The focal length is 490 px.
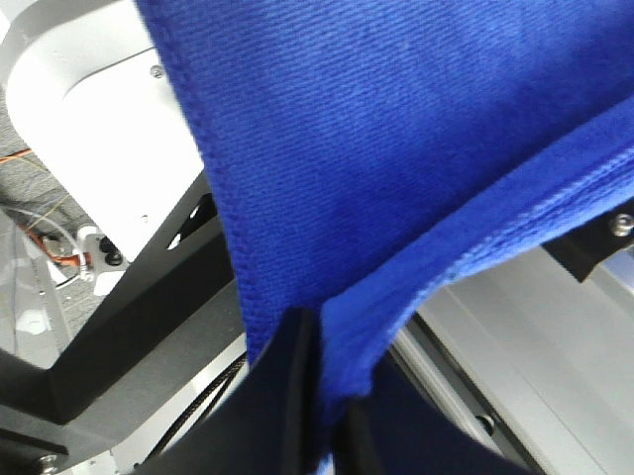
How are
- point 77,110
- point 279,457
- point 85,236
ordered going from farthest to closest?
point 85,236 > point 77,110 > point 279,457

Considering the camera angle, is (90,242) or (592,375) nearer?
(592,375)

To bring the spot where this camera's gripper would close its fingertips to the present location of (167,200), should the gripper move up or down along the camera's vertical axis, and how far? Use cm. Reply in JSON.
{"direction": "up", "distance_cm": 4.5}

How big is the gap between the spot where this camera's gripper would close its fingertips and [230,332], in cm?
16.7

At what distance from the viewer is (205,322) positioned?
24.9 cm

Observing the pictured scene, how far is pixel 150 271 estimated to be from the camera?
25.3 centimetres

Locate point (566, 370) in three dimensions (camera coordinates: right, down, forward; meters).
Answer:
(0.161, 0.100, 0.318)

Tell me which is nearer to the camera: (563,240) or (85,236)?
(563,240)

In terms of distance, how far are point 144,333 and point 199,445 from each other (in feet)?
0.58

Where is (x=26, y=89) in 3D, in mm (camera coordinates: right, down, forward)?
(-178, -78, 305)

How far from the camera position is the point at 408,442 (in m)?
0.07

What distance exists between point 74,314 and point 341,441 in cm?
127.4

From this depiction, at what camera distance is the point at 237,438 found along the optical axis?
0.07 m

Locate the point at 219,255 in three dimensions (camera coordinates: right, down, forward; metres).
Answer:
(-0.050, 0.021, 0.257)

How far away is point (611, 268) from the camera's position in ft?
0.78

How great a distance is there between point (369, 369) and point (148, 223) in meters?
0.37

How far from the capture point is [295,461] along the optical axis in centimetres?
6.1

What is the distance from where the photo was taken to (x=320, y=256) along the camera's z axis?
0.404ft

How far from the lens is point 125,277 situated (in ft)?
0.83

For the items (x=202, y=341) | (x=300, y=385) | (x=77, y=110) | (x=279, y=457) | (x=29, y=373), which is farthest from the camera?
(x=77, y=110)

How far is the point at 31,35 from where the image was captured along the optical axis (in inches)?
11.79

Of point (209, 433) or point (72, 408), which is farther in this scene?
point (72, 408)

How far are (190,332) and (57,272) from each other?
39.32 inches

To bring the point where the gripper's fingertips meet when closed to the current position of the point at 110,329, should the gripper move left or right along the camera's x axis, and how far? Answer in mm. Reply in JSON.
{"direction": "left", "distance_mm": 95}

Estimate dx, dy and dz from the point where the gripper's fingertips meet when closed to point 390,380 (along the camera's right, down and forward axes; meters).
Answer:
(0.013, -0.003, -0.037)

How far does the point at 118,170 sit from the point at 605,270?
32.6 centimetres
